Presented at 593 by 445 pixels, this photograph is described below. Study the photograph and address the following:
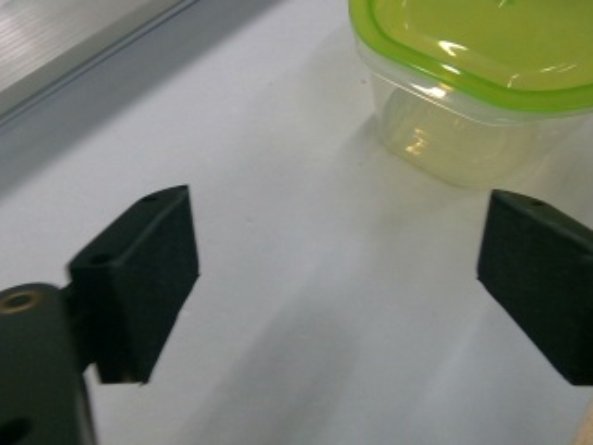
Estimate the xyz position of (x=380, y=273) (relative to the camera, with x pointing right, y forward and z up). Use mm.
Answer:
(32, 151, -19)

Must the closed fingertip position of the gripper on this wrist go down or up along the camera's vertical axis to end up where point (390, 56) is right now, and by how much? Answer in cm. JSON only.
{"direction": "up", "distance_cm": 5.2}

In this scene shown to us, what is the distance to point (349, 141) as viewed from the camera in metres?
0.18

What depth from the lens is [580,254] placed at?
0.235ft

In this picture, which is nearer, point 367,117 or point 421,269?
point 421,269

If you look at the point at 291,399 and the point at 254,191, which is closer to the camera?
the point at 291,399

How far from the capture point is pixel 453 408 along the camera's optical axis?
0.411 ft

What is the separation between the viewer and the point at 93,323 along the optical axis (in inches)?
2.92

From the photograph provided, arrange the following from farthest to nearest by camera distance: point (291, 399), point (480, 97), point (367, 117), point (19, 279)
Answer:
point (367, 117), point (19, 279), point (291, 399), point (480, 97)

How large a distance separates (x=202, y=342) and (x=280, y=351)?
0.091ft

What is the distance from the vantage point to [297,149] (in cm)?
18.5

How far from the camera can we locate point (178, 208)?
0.10m

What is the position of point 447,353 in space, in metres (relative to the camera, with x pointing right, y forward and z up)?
(0.051, 0.134, -0.044)

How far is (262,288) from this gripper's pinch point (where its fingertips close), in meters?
0.05

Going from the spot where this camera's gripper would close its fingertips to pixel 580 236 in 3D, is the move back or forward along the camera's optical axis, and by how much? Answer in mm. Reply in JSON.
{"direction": "back", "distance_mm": 36}

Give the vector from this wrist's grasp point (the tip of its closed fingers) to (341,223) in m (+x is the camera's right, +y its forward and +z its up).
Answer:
(0.004, 0.052, 0.002)

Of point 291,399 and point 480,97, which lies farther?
point 291,399

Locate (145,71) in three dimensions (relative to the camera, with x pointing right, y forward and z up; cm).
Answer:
(-8.1, 21.9, 8.2)

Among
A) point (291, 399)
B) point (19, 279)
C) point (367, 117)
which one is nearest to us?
point (291, 399)

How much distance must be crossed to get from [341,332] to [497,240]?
65mm

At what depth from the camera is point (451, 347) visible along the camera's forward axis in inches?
5.30

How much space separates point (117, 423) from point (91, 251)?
84 millimetres

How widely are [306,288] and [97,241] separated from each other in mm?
85

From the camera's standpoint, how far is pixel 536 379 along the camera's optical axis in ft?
0.42

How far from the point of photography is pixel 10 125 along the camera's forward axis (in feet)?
0.67

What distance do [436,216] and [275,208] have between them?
66 mm

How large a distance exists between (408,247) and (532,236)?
7.2 centimetres
